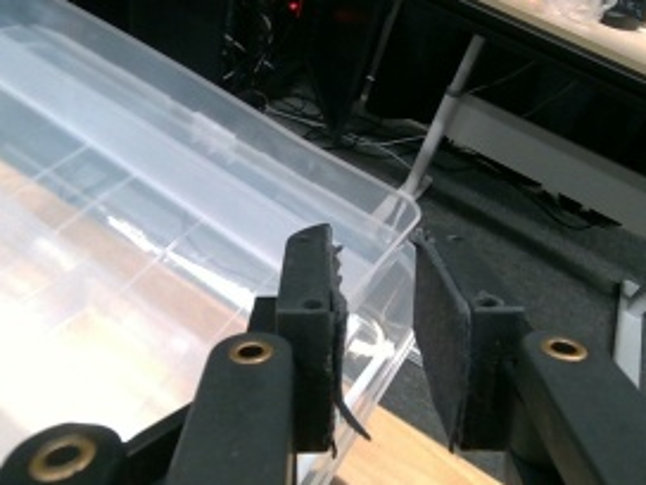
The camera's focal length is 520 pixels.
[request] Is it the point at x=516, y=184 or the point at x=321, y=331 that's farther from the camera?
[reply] the point at x=516, y=184
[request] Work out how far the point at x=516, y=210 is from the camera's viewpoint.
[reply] 6 ft
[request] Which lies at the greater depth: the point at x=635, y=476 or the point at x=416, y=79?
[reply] the point at x=416, y=79
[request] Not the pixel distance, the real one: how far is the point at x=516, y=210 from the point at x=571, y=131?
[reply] 1 ft
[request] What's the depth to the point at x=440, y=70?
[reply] 6 ft
